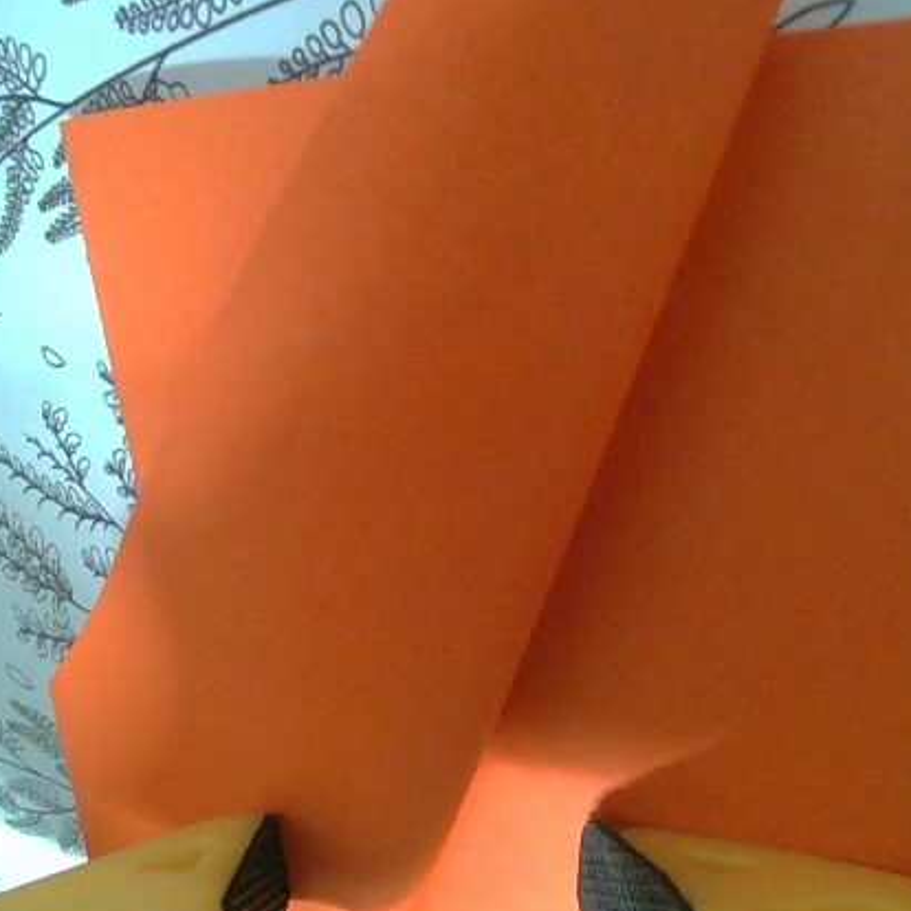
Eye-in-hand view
Quick one: depth of the orange paper at (830, 599)?
a. 3 inches b. 5 inches
=> a.
right shift needed to reach the orange paper at (830, 599)?
a. Yes b. No
=> a.
